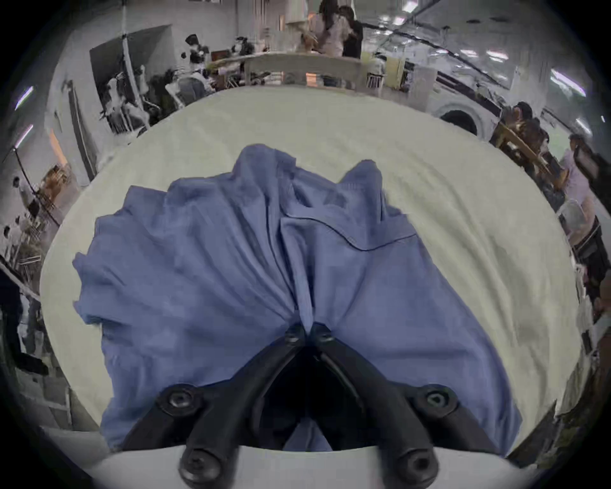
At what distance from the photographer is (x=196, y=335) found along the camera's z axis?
126 mm

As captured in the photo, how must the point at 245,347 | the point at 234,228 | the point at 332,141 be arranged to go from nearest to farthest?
1. the point at 245,347
2. the point at 234,228
3. the point at 332,141

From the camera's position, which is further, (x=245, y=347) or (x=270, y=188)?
(x=270, y=188)

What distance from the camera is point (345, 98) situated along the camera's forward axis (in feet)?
1.541

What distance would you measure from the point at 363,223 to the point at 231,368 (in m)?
0.181

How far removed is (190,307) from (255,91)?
2.531ft

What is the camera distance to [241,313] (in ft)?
0.456

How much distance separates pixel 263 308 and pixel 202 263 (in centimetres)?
7.3

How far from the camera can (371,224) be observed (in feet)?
0.580

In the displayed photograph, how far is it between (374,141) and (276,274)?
259 millimetres

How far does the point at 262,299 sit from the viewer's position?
144mm

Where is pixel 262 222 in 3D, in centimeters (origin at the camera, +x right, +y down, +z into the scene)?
(-4.1, -2.1, 16.7)

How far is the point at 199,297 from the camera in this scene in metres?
0.141

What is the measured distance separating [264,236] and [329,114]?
0.326m

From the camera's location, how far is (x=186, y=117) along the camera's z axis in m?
0.353

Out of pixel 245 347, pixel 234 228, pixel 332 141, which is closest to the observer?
pixel 245 347

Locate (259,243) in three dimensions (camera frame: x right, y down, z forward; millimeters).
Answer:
(-42, -2, 161)

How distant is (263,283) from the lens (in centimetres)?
14.6

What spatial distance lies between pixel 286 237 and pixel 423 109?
4.405 ft

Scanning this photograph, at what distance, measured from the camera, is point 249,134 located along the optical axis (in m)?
0.251

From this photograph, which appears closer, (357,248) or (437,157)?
(357,248)

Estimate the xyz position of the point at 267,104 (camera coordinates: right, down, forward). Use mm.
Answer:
(-97, -357, 365)
